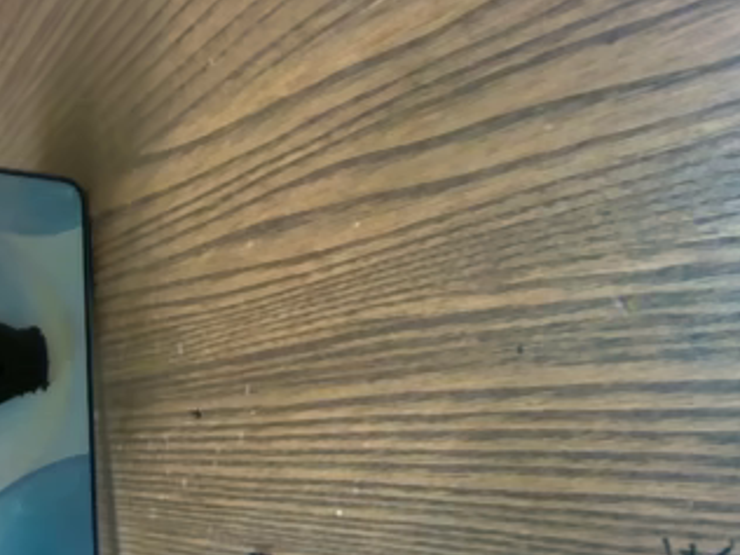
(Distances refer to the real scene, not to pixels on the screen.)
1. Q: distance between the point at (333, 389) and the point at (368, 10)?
Just about 91 mm.
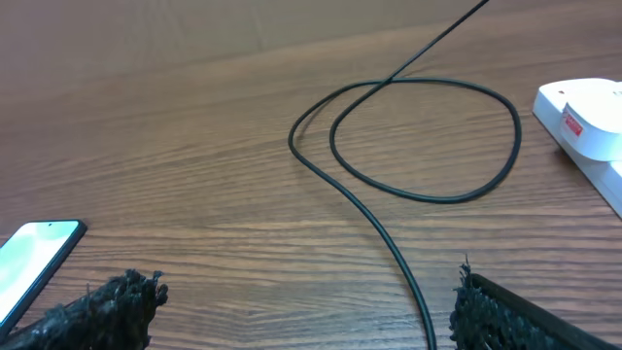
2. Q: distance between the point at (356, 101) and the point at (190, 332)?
Just about 279 mm.
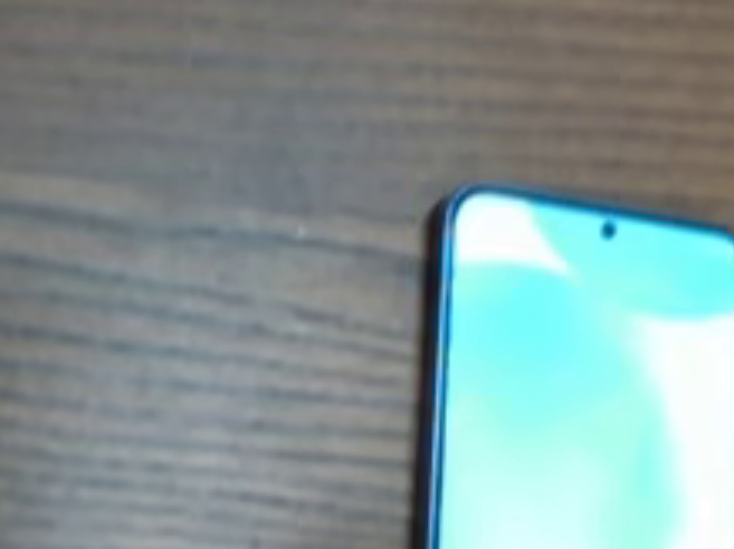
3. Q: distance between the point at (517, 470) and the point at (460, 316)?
Just about 32 mm.
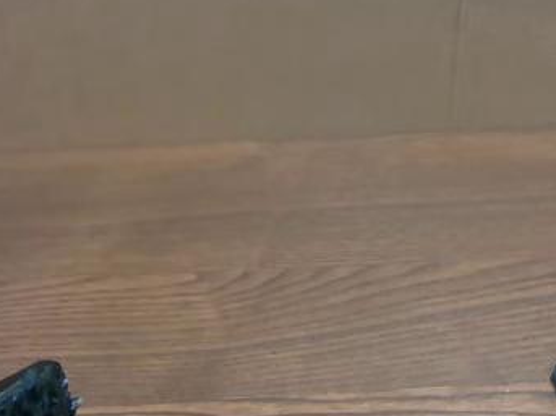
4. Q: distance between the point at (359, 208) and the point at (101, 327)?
Just about 234 mm.
